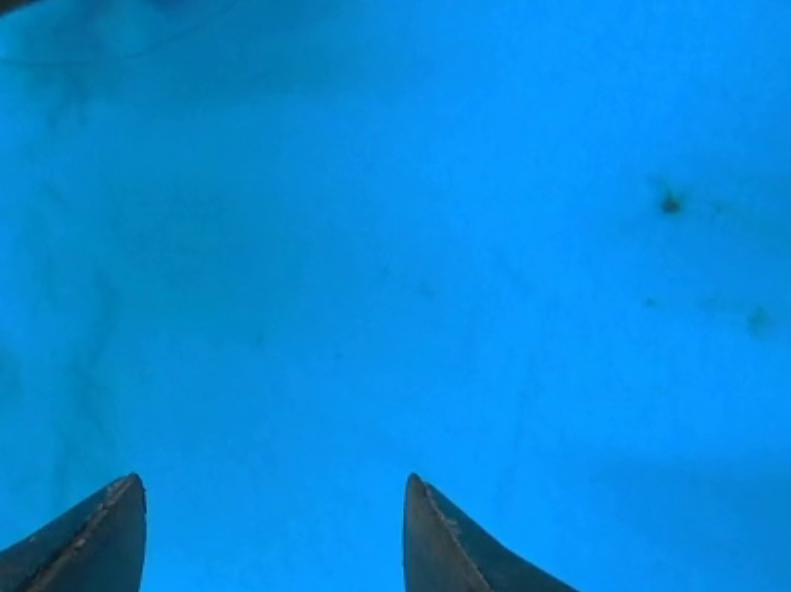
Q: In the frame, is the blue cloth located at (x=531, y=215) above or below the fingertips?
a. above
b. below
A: a
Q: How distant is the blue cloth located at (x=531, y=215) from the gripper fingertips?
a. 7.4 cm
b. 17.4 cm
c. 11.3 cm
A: b
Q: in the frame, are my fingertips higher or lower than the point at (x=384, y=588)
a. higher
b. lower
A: a
